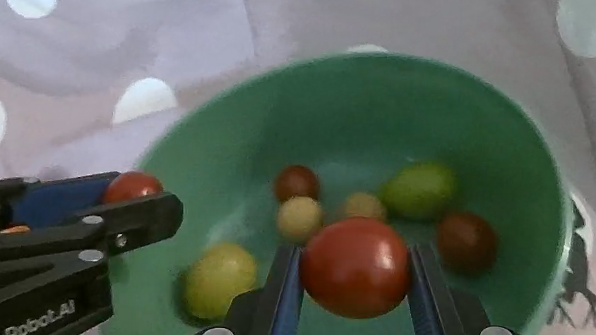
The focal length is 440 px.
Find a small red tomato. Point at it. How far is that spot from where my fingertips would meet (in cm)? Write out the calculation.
Where the fingertips would meet: pixel (358, 262), depth ≈ 12.9 cm
Small red tomato: pixel (355, 264), depth ≈ 10.9 cm
Forward = object depth − fingertip depth = 10.9 − 12.9 = -2.0 cm
Right of the fingertips ≈ -0.1 cm
Down from the fingertips ≈ -0.5 cm
Straight-line distance = √(forward² + right² + down²) = √((-2.0)² + (-0.1)² + (-0.5)²) = 2.1 cm
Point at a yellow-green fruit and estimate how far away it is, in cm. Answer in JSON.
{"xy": [222, 273], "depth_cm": 21.0}
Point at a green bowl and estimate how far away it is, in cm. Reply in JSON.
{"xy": [351, 117], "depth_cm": 26.0}
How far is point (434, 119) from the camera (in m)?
0.234
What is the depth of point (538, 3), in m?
0.312
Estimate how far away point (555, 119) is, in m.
0.291
